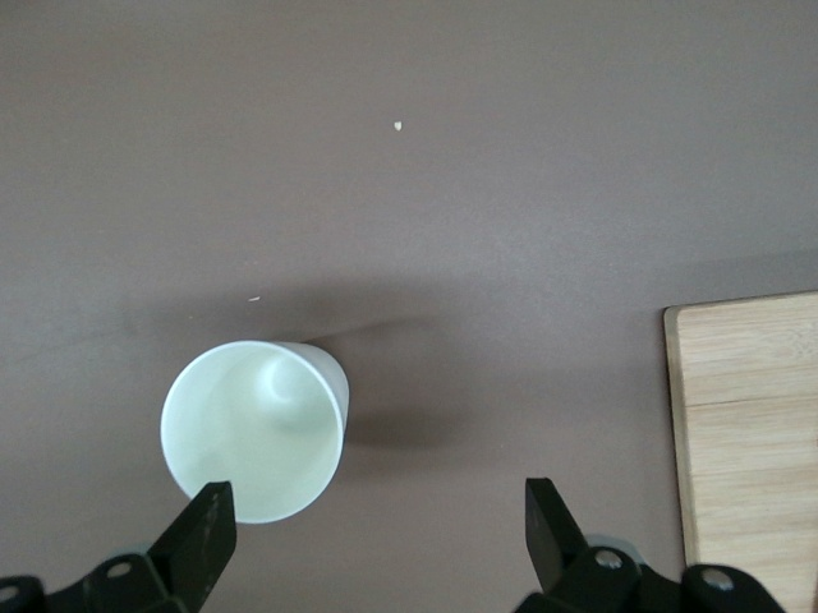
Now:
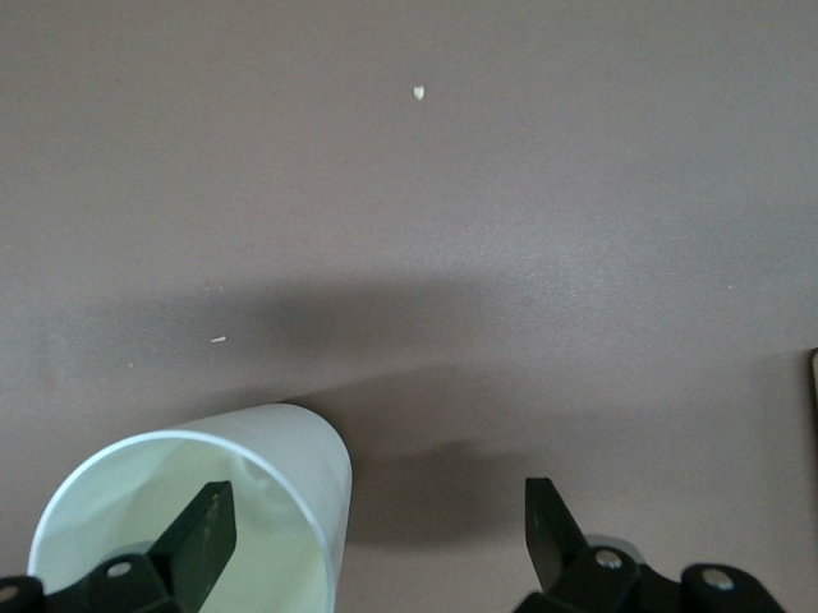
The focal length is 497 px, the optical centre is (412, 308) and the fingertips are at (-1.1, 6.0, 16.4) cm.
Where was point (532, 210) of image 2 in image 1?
[476, 209]
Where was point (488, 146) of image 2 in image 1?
[446, 164]
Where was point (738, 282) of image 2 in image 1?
[616, 261]
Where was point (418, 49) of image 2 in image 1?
[397, 94]
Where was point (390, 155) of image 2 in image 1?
[377, 170]
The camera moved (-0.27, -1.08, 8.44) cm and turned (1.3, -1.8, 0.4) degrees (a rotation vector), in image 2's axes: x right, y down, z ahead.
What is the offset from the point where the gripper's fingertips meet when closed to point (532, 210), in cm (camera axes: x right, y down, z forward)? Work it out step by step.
Same point in image 1: (476, 209)
Lens distortion: small
Corrected for the turn = (476, 209) rotated by (-1.3, 1.8, -0.4) degrees = (491, 220)
Shift in x = 491 - 532 = -41 px
Pixels from centre = 491 - 412 = 79 px
Depth = (focal length × move right - pixels from centre × move ahead) / shift = (497 × (-0.27) - 79 × 8.44) / (-41) = (-134.19 - 666.76) / (-41) = -800.95 / (-41) = 19.5 cm
Right of the camera = (x - centre x) × depth / focal length = (532 - 412) × 19.5 / 497 = 4.7 cm
Down from the camera = (y - centre y) × depth / focal length = (210 - 308) × 19.5 / 497 = -3.8 cm
Offset = (right, down, depth) - fingertips = (4.7, -3.8, 19.5) - (-1.1, 6.0, 16.4) = (5.8, -9.8, 3.1) cm
Would the fingertips close on that exact spot? no
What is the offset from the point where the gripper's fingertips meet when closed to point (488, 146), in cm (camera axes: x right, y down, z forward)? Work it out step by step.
Same point in image 1: (446, 164)
Lens distortion: small
Corrected for the turn = (446, 164) rotated by (-1.3, 1.8, -0.4) degrees = (460, 176)
Shift in y = 176 - 146 = 30 px
Pixels from centre = 176 - 308 = -132 px
Depth = (focal length × move down - pixels from centre × move ahead) / shift = (497 × (-1.08) - (-132) × 8.44) / 30 = (-536.76 - (-1114.08)) / 30 = 577.32 / 30 = 19.2 cm
Right of the camera = (x - centre x) × depth / focal length = (488 - 412) × 19.2 / 497 = 2.9 cm
Down from the camera = (y - centre y) × depth / focal length = (146 - 308) × 19.2 / 497 = -6.3 cm
Offset = (right, down, depth) - fingertips = (2.9, -6.3, 19.2) - (-1.1, 6.0, 16.4) = (4.0, -12.3, 2.8) cm
Would the fingertips close on that exact spot? no
